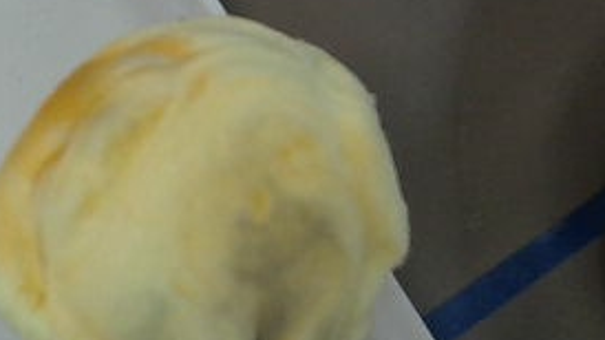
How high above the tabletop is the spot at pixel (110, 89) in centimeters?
5.9 cm
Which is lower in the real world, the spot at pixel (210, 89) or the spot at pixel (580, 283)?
The spot at pixel (580, 283)
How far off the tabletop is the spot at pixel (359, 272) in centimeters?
8.0 cm
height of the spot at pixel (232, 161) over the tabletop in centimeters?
7.5 cm
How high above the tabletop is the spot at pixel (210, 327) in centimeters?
8.4 cm
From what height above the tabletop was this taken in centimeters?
21.9 cm
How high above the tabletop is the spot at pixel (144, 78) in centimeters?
6.1 cm
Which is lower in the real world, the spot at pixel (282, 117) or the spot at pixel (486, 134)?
The spot at pixel (486, 134)
